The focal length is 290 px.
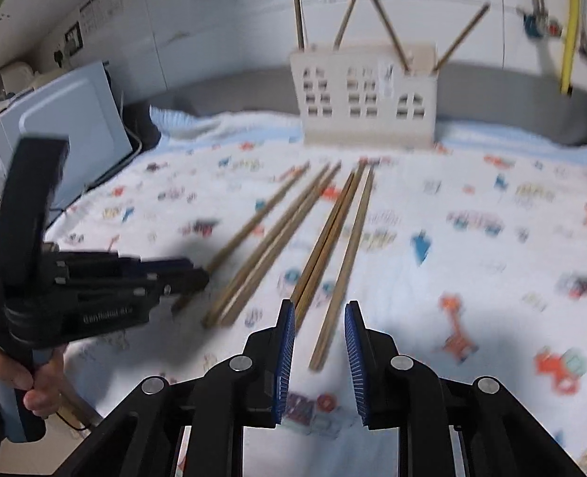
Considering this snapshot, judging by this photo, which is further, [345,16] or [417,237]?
[345,16]

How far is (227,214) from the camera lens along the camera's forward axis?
31.2 centimetres

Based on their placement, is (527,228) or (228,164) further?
(228,164)

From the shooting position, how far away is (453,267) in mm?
201

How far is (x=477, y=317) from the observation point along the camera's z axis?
164 millimetres

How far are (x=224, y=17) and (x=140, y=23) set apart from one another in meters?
0.22

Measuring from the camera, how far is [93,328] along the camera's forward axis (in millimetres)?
123

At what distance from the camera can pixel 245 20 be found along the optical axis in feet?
1.33

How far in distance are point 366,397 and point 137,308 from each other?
0.13 meters

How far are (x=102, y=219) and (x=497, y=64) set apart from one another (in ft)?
2.20

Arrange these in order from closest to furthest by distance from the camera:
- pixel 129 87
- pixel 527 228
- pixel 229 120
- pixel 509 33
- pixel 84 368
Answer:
pixel 84 368, pixel 527 228, pixel 509 33, pixel 229 120, pixel 129 87

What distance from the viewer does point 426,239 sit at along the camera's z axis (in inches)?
9.03

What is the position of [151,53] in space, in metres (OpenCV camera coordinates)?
(-0.322, -0.401, 0.487)

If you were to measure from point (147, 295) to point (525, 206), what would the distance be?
1.125ft

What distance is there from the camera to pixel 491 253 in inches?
7.94

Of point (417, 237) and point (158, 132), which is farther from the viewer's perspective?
point (158, 132)

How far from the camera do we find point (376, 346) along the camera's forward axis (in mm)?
87

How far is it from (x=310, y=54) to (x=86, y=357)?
0.41 m

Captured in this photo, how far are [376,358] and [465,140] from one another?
15.97 inches

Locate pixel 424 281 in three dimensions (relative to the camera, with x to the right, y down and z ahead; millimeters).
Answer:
(97, 33, 198)

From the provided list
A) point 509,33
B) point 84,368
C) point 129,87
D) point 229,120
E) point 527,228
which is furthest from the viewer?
point 129,87

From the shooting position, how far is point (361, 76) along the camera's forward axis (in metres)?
0.31

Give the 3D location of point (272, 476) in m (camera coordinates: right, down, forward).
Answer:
(-0.015, 0.129, 0.118)
